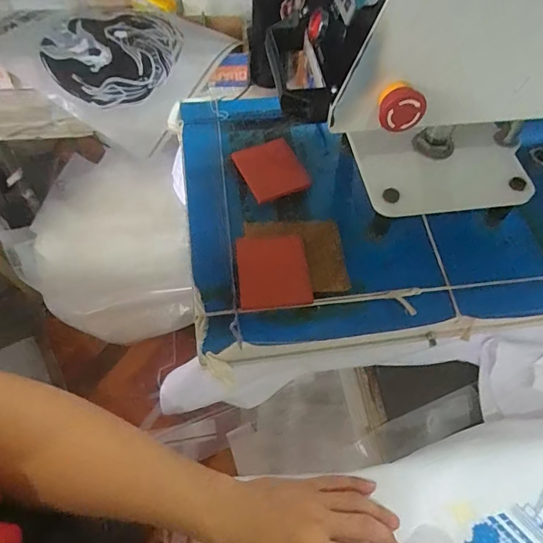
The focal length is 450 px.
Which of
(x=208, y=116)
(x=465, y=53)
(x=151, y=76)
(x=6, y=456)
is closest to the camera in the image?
(x=6, y=456)

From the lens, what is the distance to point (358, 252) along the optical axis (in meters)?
0.545

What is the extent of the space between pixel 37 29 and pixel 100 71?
0.198 meters

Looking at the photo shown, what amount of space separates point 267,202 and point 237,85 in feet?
1.820

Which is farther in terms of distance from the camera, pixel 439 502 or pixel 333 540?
pixel 439 502

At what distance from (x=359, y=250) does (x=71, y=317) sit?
91.1 centimetres

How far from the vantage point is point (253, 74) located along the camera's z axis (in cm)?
98.3

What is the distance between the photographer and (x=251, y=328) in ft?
1.534

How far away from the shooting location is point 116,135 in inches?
39.58

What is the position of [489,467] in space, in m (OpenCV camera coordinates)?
(0.223, 0.201, 0.460)

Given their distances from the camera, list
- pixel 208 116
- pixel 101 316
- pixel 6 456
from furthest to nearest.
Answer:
pixel 101 316 → pixel 208 116 → pixel 6 456

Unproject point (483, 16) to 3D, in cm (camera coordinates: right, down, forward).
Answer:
(15.5, -18.6, 32.7)

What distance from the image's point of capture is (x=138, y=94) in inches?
36.94

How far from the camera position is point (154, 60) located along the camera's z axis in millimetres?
927

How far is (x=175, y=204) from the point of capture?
126.1 centimetres

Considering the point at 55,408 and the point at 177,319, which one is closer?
the point at 55,408

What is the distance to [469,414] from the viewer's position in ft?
1.896

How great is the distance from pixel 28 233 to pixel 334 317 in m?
1.080

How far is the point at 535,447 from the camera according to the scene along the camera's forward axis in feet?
1.559

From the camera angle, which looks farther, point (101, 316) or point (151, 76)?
point (101, 316)

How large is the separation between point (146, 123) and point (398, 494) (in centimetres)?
84.9

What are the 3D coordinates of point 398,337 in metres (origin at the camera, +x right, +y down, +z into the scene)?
(0.142, 0.074, 0.502)

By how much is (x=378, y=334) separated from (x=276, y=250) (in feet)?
0.472
